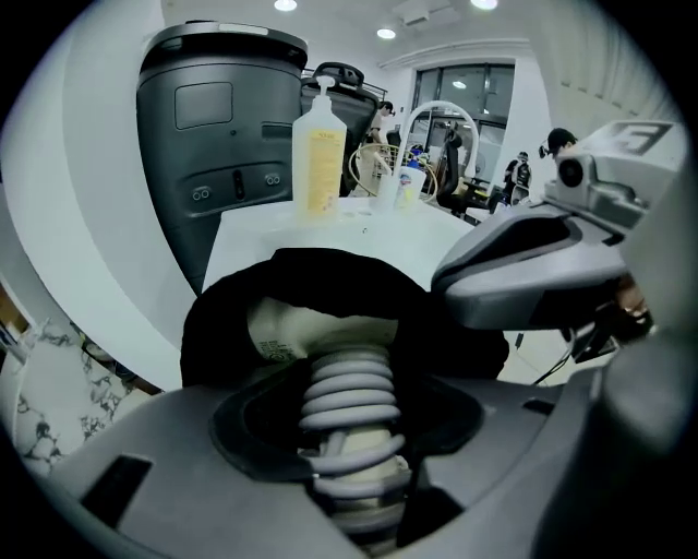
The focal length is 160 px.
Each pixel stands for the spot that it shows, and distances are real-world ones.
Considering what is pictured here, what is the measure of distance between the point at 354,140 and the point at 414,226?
2.899ft

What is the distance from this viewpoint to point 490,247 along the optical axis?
2.80 inches

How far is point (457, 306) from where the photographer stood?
0.065m

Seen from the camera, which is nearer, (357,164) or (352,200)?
(352,200)

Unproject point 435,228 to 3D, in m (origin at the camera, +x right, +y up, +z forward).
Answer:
(0.264, 0.156, 0.464)

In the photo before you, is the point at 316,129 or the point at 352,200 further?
the point at 352,200

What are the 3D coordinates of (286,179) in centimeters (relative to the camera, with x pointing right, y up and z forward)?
(-22.2, 34.7, 50.1)

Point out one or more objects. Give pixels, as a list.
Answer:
- cream hair dryer [287,325]

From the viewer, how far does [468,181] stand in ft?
4.622

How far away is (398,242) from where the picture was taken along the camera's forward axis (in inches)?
18.14

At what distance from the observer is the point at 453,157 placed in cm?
124.6

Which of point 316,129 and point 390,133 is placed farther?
point 390,133

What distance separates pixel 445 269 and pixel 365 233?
383 mm

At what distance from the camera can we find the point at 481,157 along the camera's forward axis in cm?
257.9

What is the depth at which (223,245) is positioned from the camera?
240 millimetres

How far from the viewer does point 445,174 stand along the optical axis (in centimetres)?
137.2

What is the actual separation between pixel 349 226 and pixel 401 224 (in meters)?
0.180

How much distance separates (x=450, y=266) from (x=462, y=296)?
0.065ft
